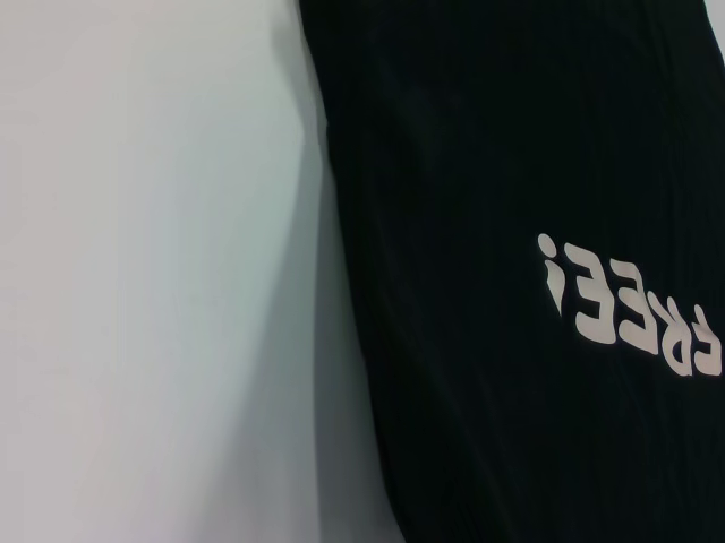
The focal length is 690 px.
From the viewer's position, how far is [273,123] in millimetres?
259

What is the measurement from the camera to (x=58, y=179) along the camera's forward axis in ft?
0.645

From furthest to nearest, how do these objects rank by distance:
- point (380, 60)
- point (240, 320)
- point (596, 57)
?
point (596, 57), point (380, 60), point (240, 320)

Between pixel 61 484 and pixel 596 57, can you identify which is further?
pixel 596 57

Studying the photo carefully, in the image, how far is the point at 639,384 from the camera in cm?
35.4

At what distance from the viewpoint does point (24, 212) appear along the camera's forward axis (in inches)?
7.36

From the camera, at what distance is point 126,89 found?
222 millimetres

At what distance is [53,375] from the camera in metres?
0.176

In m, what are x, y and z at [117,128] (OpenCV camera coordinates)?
(-0.073, -0.046, 0.215)

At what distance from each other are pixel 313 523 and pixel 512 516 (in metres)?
0.089

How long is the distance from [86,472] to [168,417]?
2.6cm

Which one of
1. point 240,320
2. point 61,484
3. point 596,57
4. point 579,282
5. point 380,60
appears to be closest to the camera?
point 61,484

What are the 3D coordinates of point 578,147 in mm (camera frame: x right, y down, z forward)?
(131, -75, 407)

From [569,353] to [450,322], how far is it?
81 millimetres

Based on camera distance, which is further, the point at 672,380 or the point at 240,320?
the point at 672,380

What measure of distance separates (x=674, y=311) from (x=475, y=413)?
0.204 meters

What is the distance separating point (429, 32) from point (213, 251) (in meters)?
0.187

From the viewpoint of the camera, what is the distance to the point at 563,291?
33.9 cm

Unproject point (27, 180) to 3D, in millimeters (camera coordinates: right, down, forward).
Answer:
(-89, -26, 191)

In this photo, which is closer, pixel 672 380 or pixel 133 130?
pixel 133 130

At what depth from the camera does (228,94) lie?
250 millimetres

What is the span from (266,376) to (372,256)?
0.207ft

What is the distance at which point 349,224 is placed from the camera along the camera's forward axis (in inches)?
10.29
